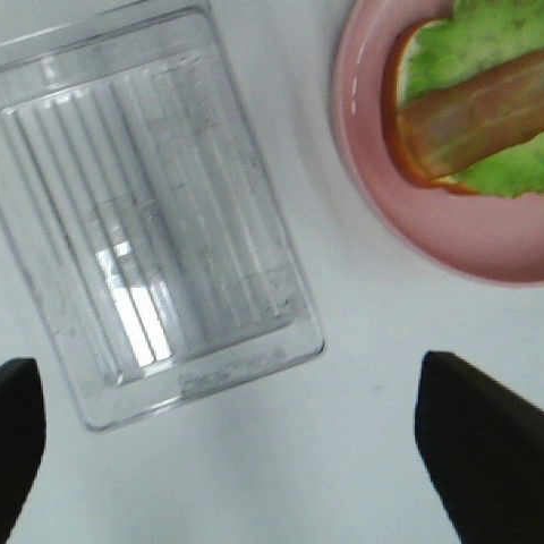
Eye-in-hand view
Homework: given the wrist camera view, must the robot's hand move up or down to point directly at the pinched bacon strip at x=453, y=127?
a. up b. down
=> a
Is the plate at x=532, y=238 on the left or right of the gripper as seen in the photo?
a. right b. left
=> a
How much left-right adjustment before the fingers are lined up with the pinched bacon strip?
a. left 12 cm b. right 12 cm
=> b
